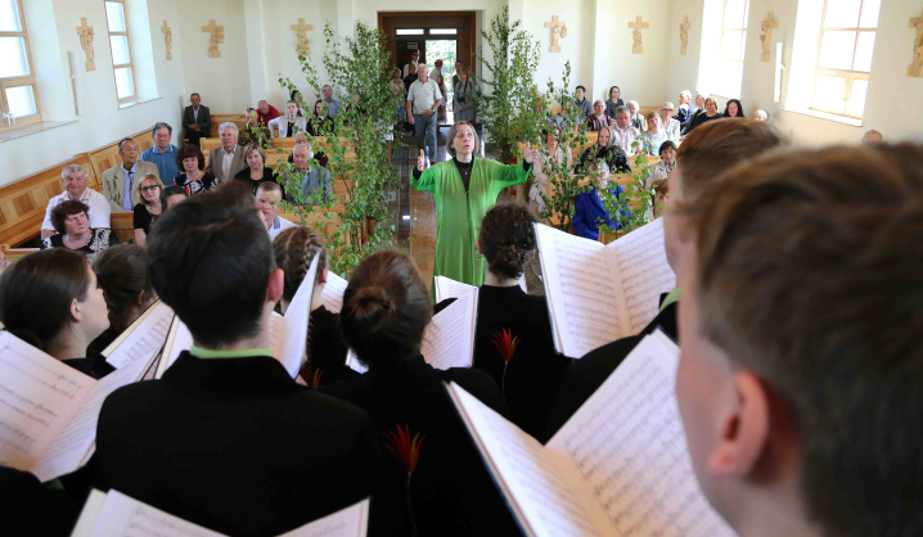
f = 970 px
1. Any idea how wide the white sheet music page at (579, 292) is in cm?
18 cm
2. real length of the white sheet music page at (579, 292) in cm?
32 cm
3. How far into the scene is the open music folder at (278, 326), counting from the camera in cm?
270 cm
